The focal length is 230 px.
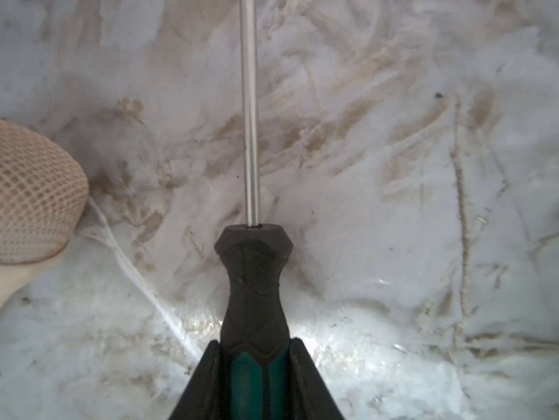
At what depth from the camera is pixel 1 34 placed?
0.092m

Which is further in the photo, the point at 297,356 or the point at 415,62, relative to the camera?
the point at 415,62

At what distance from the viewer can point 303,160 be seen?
10.6 cm

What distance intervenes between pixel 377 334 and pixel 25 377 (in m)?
0.184

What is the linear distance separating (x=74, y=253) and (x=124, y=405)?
8.0cm

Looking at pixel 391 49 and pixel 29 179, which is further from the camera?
pixel 391 49

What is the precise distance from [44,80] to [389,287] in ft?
0.591

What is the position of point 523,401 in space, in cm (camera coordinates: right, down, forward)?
(11.7, 8.7, 12.5)

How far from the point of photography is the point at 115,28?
9.5cm

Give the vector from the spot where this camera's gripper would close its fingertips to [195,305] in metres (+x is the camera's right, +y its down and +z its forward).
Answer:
(-0.031, -0.008, 0.017)

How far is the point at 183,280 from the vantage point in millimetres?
109

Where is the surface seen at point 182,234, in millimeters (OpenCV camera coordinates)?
(-46, 11, 106)

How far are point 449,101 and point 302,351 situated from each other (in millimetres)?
110

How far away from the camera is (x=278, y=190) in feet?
0.350

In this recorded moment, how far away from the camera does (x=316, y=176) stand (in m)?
0.107

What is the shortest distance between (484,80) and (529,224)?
61 mm

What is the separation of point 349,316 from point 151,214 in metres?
0.104

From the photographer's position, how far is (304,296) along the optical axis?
11.3 cm

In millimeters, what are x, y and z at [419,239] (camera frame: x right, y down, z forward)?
(62, 13, 113)

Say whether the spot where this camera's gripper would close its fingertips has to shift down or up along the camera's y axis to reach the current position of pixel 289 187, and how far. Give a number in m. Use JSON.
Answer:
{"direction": "up", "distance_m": 0.061}

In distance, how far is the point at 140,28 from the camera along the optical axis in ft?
0.315

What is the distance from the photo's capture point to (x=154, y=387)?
114 millimetres

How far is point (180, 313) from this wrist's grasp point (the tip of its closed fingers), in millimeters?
43

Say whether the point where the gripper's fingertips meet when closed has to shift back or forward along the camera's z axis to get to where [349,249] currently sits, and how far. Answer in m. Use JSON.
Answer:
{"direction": "forward", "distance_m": 0.018}

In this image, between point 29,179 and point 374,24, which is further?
point 374,24
